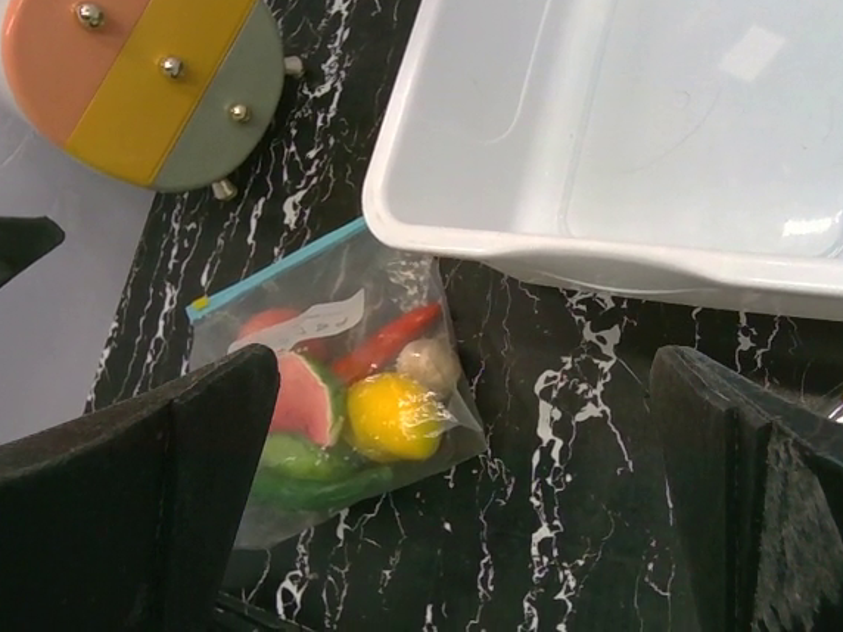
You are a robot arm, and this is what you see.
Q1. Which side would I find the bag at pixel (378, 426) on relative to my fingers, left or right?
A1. left

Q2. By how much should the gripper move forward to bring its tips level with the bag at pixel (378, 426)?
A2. roughly 0.111 m

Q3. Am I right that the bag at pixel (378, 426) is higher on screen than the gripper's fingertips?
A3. no

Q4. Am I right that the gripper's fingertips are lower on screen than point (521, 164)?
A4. yes

